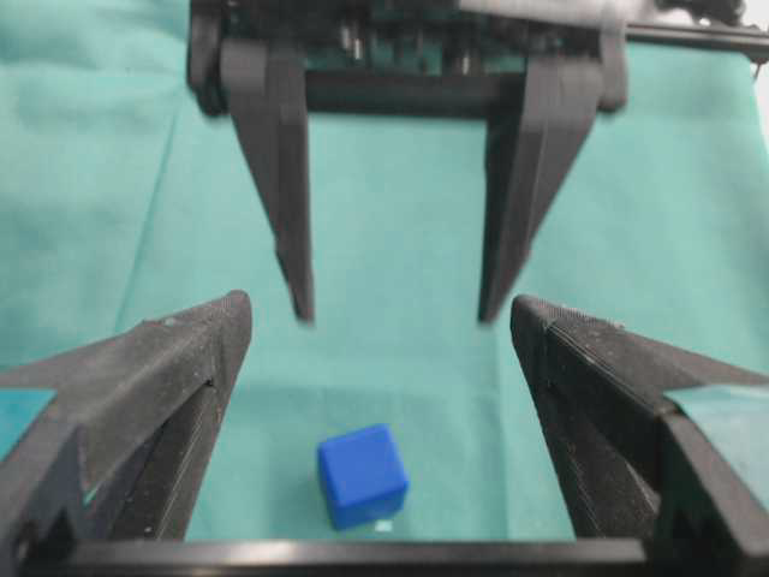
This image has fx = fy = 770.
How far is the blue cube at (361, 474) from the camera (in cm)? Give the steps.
Physical size ~ 5.0 cm
Edge pixels: (349, 434), (375, 520)
Size in the image = sqrt((375 - 349)**2 + (520 - 434)**2) = 90 px
Distance = focal length * physical size / size in the image = 770 * 5.0 / 90 = 42.8 cm
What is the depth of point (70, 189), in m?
0.542
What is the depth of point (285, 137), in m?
0.203
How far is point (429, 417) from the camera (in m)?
0.463
